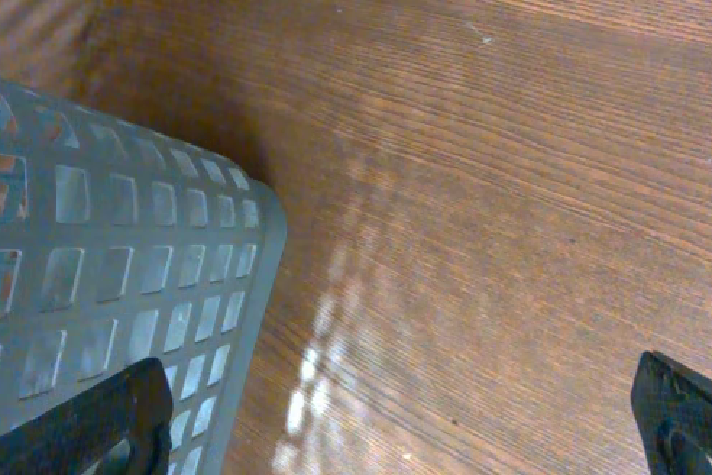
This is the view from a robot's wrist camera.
1. Would the grey perforated plastic basket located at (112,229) remain out ahead of the end effector after it moves 8 cm forward? True or false?
True.
2. how much left or right till im lined up with the grey perforated plastic basket
12.3 cm left.
